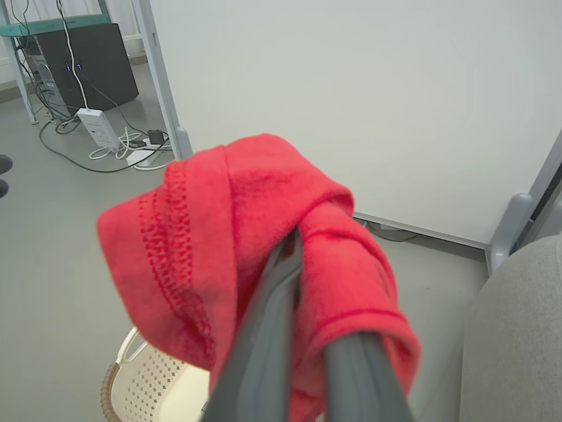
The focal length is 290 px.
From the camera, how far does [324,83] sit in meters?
0.640

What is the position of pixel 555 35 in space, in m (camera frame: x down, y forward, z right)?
(-0.293, 0.406, 0.454)

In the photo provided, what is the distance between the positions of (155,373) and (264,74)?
66.6 cm

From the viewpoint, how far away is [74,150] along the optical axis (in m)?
1.391

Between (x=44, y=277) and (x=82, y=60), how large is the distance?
4.753ft

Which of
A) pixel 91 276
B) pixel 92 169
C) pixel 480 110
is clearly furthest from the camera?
pixel 92 169

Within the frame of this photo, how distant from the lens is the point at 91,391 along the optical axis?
1.835ft

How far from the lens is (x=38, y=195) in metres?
1.116

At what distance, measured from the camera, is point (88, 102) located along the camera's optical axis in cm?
177.8

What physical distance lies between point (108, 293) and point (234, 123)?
0.543 meters

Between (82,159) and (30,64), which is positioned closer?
(82,159)

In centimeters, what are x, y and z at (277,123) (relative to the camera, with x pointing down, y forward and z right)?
(-23.3, 76.1, -0.8)

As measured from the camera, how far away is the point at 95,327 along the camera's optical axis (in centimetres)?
66.3

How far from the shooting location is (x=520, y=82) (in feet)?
1.525

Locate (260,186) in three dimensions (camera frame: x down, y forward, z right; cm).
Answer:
(-0.8, 8.8, -0.6)

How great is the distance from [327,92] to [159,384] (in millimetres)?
676

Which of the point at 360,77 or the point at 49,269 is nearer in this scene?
the point at 360,77

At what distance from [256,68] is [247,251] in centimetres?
71.1

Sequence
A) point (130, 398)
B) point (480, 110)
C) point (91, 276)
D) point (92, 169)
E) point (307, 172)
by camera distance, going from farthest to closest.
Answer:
point (92, 169) → point (91, 276) → point (480, 110) → point (130, 398) → point (307, 172)

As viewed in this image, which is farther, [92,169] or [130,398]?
[92,169]

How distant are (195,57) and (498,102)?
28.22 inches

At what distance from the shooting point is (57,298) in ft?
2.412

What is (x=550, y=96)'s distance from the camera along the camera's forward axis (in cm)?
45.3
